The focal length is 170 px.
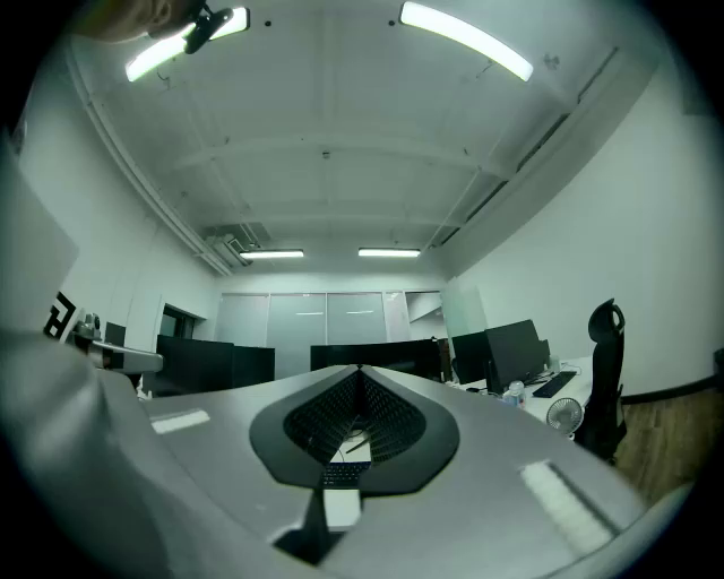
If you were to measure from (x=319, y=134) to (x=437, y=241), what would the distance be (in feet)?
11.681

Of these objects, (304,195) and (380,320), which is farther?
(380,320)

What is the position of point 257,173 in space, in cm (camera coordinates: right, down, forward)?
(-156.7, -164.7, 202.4)

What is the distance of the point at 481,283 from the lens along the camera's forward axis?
2.836m

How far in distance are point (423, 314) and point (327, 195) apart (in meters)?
2.960

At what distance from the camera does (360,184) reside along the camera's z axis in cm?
252.4

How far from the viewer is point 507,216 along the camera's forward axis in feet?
7.293

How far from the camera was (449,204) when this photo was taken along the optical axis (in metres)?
2.943

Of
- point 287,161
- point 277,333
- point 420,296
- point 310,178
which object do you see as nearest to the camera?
point 287,161

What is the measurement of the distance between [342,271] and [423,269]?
1893 millimetres

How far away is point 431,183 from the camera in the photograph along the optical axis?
8.234 ft

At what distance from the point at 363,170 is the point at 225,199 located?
2382 mm

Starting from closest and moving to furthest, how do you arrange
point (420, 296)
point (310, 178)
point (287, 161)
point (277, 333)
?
1. point (287, 161)
2. point (310, 178)
3. point (277, 333)
4. point (420, 296)

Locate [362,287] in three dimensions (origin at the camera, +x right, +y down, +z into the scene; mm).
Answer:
(-18, 62, 3531)

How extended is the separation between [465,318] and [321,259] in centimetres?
311.6

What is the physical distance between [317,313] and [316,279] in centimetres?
71.4

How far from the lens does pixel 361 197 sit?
109.83 inches

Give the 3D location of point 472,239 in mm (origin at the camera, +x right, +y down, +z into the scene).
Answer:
(2246, -943, 3121)

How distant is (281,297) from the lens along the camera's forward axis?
10.655 feet

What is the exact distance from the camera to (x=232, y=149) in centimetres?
151.8

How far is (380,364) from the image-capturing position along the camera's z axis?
2.359 ft

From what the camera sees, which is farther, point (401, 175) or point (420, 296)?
point (420, 296)

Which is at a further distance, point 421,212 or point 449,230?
point 449,230
